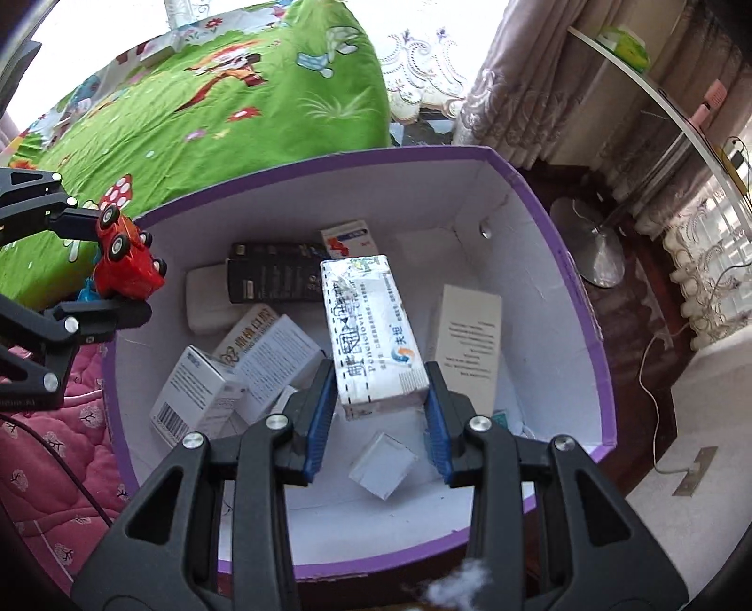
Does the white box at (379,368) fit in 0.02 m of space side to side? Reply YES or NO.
NO

